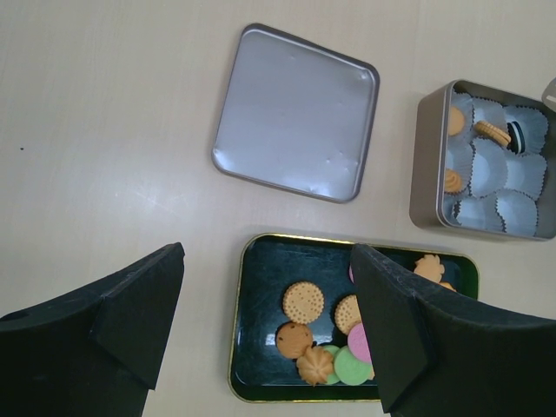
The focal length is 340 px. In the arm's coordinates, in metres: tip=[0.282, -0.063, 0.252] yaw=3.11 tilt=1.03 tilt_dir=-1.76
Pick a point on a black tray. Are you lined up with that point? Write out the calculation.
Black tray: pixel (276, 261)
Going straight down, the gripper lands at: (221, 252)
Offset right in the picture ~ 0.062 m
Offset up in the picture ~ -0.010 m
Picture right, in the arm's axes = (cos(yaw), sin(yaw)) = (cos(3.11), sin(3.11)) = (-1.000, 0.032)
Picture up, in the arm's axes = (-sin(yaw), cos(yaw)) = (-0.032, -1.000)
Move = offset right * picture right + offset up * picture up = 0.062 * (-1.000, 0.032) + (-0.010) * (-0.032, -1.000) = (-0.062, 0.012) m
Goal = tip + move = (0.282, -0.063) + (-0.062, 0.012) = (0.220, -0.051) m
Length of the move = sqrt((-0.062)**2 + 0.012**2) = 0.063 m
Lined up (within 0.02 m)? 0.063 >= 0.02, so no
